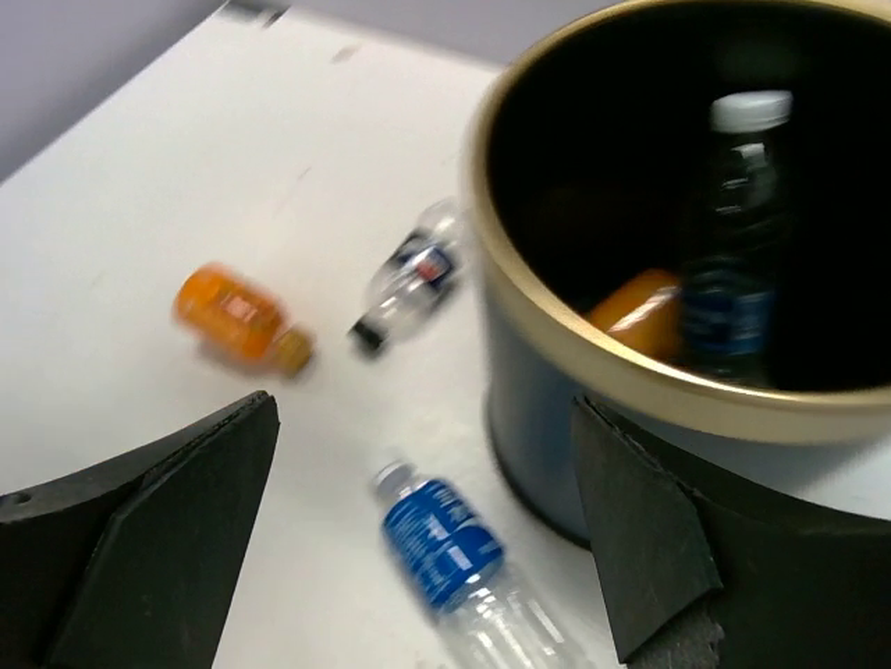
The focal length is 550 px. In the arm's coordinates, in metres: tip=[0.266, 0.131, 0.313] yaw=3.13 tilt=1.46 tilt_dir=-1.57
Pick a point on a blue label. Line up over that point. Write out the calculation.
Blue label: at (440, 540)
Going straight down, the gripper lands at: (477, 569)
Error right in the picture: about -0.023 m
Error up in the picture: about 0.018 m
Picture right, in the arm's axes = (cos(yaw), sin(yaw)) = (cos(3.13), sin(3.13)) = (-1.000, 0.012)
Picture up, in the arm's axes = (-sin(yaw), cos(yaw)) = (-0.012, -1.000)
Move = error right * picture right + error up * picture up = -0.023 * (-1.000, 0.012) + 0.018 * (-0.012, -1.000) = (0.023, -0.018) m
Goal = tip + move = (0.266, 0.131) + (0.023, -0.018) = (0.289, 0.113) m
Distance to move = sqrt(0.023^2 + (-0.018)^2) = 0.029 m
Lined up before moving (within 0.02 m)? 0.029 >= 0.02, so no
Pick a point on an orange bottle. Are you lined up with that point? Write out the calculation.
Orange bottle: at (237, 314)
Going straight down, the gripper lands at: (477, 569)
Error right in the picture: about -0.199 m
Error up in the picture: about 0.205 m
Picture right, in the arm's axes = (cos(yaw), sin(yaw)) = (cos(3.13), sin(3.13)) = (-1.000, 0.012)
Picture up, in the arm's axes = (-sin(yaw), cos(yaw)) = (-0.012, -1.000)
Move = error right * picture right + error up * picture up = -0.199 * (-1.000, 0.012) + 0.205 * (-0.012, -1.000) = (0.197, -0.207) m
Goal = tip + move = (0.266, 0.131) + (0.197, -0.207) = (0.463, -0.076) m
Distance to move = sqrt(0.197^2 + (-0.207)^2) = 0.286 m
Lined up (within 0.02 m)? 0.286 >= 0.02, so no
